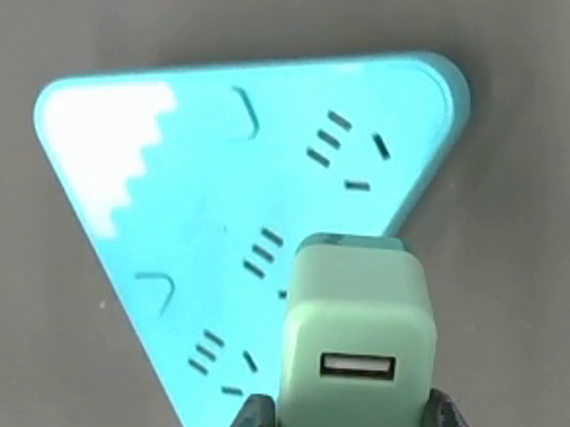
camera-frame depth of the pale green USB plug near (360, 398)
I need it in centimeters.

Maybe 12.7 centimeters.

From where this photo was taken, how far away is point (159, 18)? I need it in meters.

Its depth is about 0.295 meters.

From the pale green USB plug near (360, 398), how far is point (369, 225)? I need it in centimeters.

I get 10.6 centimeters.

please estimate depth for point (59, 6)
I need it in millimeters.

Roughly 317 millimeters from the viewpoint.

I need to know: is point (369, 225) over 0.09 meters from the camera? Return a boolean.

true

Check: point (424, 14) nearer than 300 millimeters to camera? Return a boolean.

true

